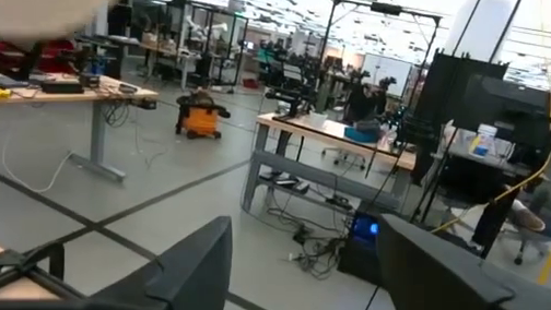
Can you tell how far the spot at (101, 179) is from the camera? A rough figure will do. 3.1 m
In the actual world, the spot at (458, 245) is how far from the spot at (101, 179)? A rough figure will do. 3.1 m
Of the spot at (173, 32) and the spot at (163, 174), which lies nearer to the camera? The spot at (163, 174)
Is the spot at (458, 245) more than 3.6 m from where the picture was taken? No
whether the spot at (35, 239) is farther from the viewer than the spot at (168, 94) No
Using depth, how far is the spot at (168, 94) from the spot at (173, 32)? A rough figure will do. 1.0 m
